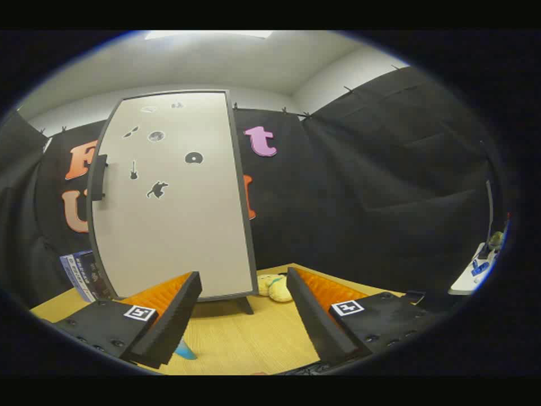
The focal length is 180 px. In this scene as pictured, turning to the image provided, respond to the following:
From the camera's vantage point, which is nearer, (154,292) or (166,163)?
(154,292)

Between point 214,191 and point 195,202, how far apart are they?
51 mm

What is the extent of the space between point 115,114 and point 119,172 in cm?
23.9

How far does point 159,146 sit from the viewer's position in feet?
1.22

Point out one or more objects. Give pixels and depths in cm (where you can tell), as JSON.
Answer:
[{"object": "blue box", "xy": [80, 275]}, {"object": "yellow counter", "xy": [236, 344]}, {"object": "yellow plush toy", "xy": [275, 287]}, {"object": "cabinet", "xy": [172, 197], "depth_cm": 35.9}]

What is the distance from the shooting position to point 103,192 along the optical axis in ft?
0.97

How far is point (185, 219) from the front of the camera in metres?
0.36

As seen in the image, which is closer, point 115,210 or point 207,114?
point 115,210

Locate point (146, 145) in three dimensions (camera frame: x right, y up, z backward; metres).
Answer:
(-0.297, 0.168, -0.359)

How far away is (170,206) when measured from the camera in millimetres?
353

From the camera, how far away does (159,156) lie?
1.210 feet

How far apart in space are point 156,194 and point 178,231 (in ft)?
0.36

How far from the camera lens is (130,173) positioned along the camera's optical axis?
1.091 feet

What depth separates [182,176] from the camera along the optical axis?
0.38 m

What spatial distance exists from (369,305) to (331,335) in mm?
31

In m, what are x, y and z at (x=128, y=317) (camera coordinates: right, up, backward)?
(-0.068, -0.066, -0.054)

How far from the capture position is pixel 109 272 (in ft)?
0.88
